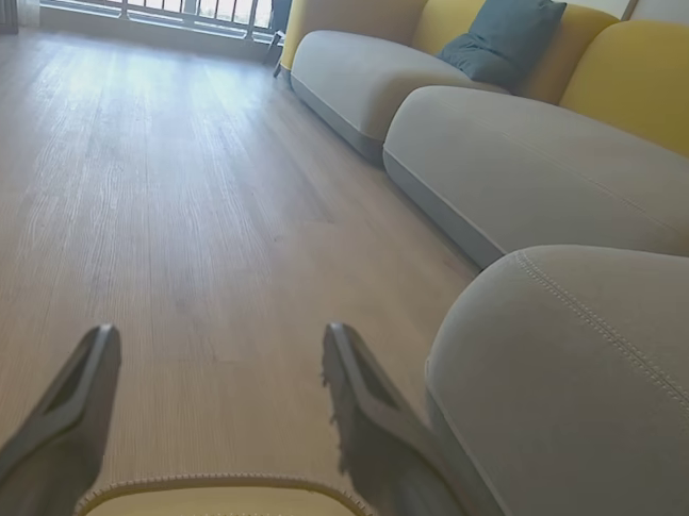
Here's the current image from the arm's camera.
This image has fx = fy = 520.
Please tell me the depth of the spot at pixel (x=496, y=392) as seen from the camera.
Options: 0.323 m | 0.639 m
0.639 m
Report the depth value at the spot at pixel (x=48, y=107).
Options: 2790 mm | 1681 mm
1681 mm
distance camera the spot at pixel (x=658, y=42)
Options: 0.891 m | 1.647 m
1.647 m
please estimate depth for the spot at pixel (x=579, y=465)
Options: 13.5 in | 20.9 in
20.9 in
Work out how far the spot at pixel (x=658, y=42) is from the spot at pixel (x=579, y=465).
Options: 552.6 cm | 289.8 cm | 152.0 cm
152.0 cm
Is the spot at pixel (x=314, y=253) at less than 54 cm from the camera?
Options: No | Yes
No
